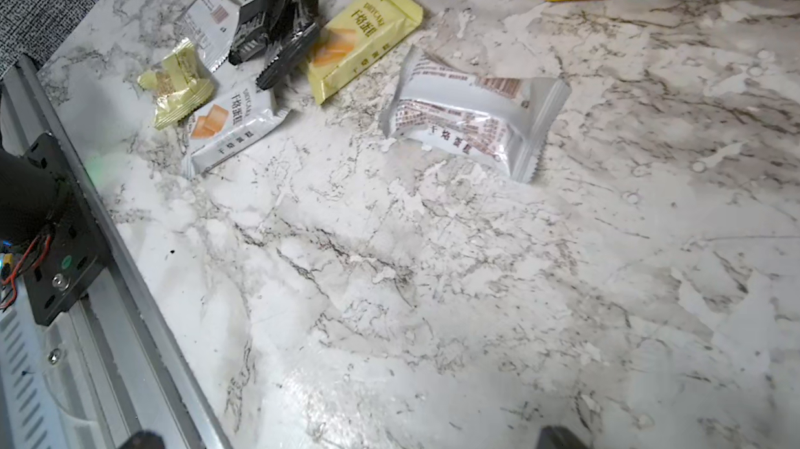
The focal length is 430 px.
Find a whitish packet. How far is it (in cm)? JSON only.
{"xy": [488, 119], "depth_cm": 21.1}
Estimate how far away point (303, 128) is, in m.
0.29
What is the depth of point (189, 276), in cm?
28.5
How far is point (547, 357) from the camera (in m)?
0.18
